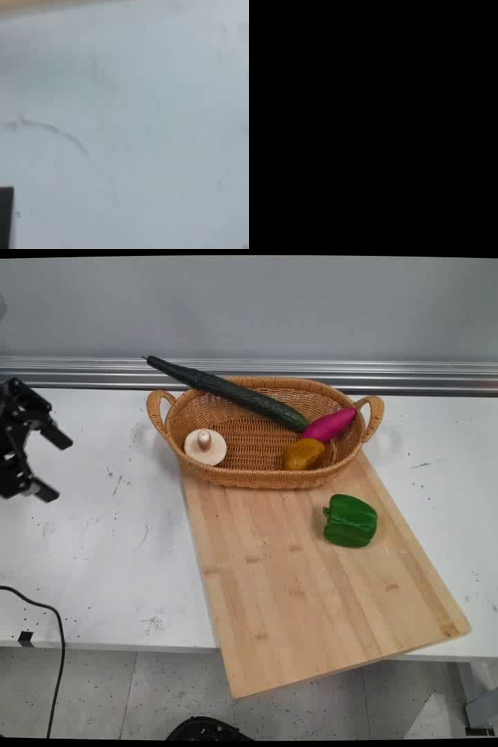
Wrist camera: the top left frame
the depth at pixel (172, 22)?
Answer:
approximately 16.1 in
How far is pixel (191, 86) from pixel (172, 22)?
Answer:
approximately 1.7 in
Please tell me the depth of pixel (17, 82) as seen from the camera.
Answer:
approximately 15.3 in
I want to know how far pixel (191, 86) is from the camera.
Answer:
approximately 15.9 in
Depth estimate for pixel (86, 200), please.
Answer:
approximately 15.1 in
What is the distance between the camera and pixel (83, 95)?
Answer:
approximately 15.5 in
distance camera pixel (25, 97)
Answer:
approximately 15.3 in
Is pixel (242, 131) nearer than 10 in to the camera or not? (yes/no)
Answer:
no
